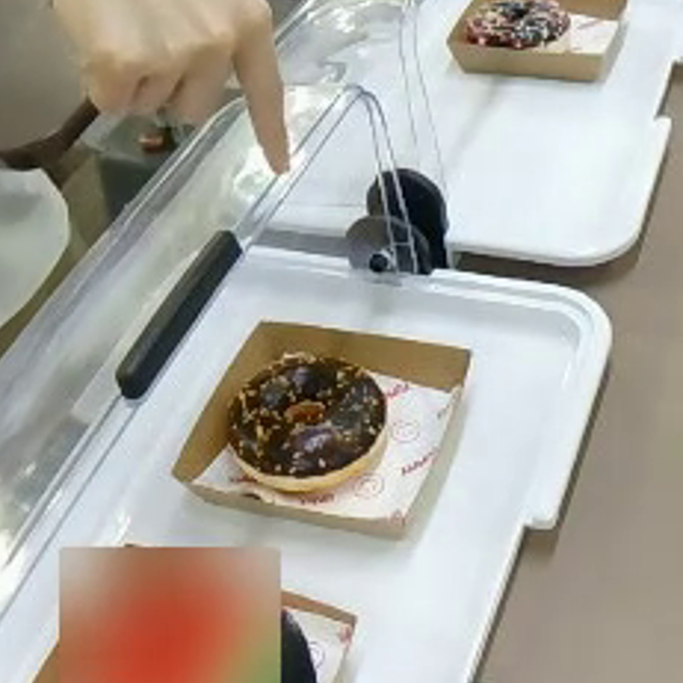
Width-wise, the donut box at (x=424, y=374) comes in at 0.14 m.
Weighing the black handle at (x=161, y=338) against the donut box at (x=424, y=374) for camera distance, the nearer is the black handle.
